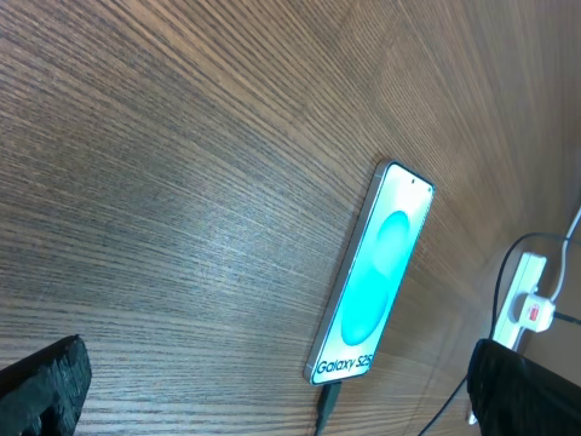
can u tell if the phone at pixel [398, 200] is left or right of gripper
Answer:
Right.
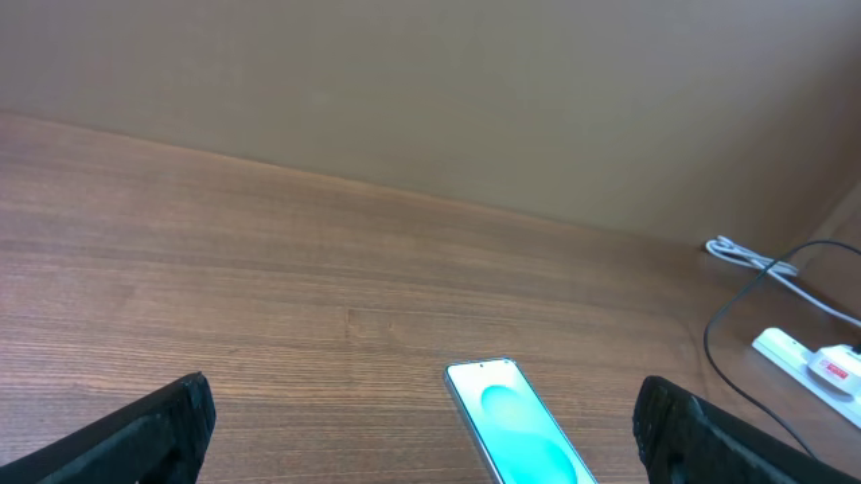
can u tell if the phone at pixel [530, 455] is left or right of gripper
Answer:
Right.
